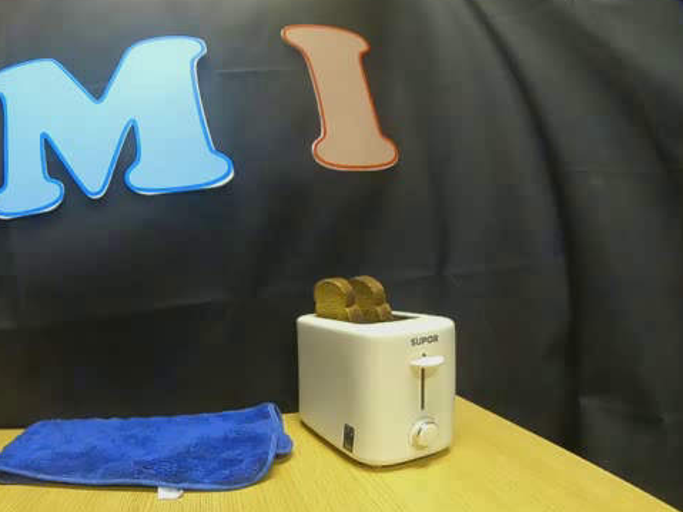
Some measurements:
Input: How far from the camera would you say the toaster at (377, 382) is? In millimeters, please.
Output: 457 millimetres
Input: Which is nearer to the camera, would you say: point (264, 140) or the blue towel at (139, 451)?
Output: the blue towel at (139, 451)
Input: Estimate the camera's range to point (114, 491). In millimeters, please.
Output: 361 millimetres
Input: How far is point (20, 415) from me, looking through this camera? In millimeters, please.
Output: 527 millimetres
